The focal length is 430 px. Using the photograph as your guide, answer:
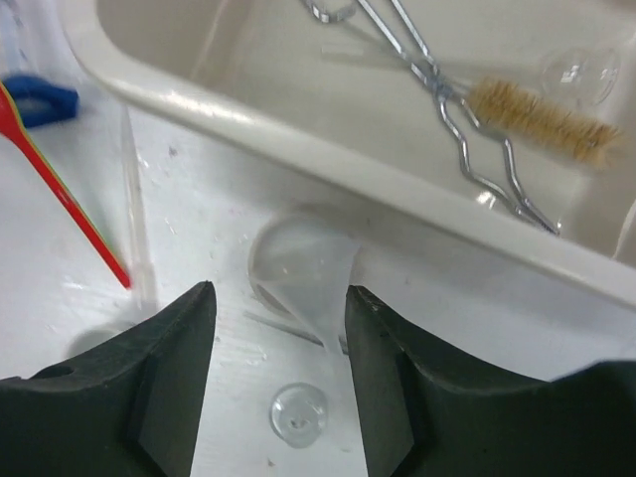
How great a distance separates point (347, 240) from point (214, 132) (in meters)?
0.157

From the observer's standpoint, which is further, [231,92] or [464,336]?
[464,336]

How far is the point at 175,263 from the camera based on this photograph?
0.887ft

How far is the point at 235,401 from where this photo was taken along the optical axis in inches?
10.93

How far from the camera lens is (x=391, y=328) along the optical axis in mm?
100

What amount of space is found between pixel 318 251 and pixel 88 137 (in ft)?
0.533

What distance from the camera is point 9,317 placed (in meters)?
0.262

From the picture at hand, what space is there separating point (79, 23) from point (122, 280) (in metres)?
0.173

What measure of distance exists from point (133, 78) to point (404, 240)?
7.81 inches

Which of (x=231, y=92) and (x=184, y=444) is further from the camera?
(x=231, y=92)

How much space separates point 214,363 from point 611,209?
0.275m

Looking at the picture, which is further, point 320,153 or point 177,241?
point 177,241

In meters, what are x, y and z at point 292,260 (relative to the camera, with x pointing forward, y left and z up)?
(0.273, 0.017, -0.014)

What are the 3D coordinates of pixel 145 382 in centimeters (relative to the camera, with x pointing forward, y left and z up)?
(7.3, 3.0, -2.5)

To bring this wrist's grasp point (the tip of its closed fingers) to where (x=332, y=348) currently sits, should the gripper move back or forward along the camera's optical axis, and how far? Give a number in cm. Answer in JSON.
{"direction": "forward", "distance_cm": 13.3}

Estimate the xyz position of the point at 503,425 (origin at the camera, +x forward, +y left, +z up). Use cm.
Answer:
(5.0, -2.1, -2.1)

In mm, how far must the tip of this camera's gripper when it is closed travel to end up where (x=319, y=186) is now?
138

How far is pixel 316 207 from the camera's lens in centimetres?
27.7

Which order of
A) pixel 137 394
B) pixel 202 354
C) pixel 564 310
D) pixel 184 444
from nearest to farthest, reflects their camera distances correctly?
pixel 137 394
pixel 184 444
pixel 202 354
pixel 564 310

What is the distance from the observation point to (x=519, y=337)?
293mm

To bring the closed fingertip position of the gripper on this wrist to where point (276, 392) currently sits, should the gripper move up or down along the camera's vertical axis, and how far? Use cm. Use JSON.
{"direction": "down", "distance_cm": 8.2}

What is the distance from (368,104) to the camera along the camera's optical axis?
27.8 centimetres

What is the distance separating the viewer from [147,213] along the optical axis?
26.7 centimetres

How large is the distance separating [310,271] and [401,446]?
0.196m

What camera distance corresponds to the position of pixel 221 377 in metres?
0.276

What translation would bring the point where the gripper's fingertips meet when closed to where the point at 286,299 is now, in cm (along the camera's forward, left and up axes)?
(12.6, 0.7, -2.1)

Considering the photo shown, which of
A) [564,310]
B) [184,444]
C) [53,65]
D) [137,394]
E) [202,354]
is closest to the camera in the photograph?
[137,394]
